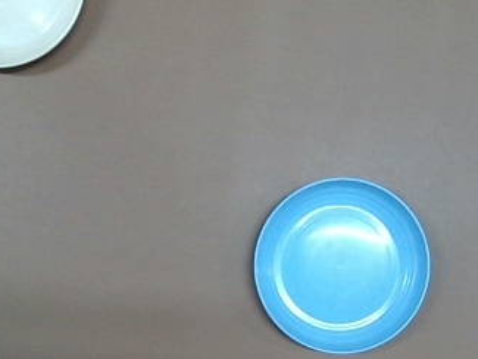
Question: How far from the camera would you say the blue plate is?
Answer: 0.657 m

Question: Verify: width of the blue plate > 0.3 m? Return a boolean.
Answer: false

